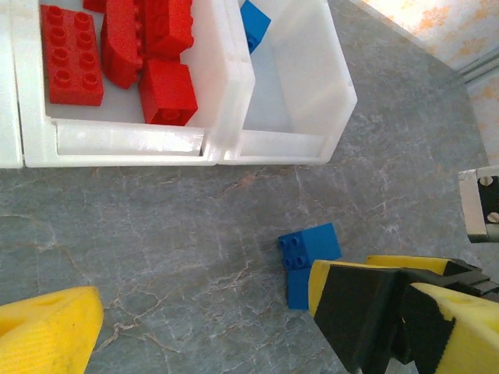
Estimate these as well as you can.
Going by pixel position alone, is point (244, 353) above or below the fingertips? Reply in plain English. In the picture, point (244, 353) is below the fingertips.
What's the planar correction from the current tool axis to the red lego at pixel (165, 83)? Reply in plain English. 62 mm to the left and 43 mm up, then it's aligned.
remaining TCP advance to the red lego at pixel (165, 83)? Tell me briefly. Around 162 mm forward.
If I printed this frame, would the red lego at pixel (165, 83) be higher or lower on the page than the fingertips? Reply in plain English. The red lego at pixel (165, 83) is higher in the frame.
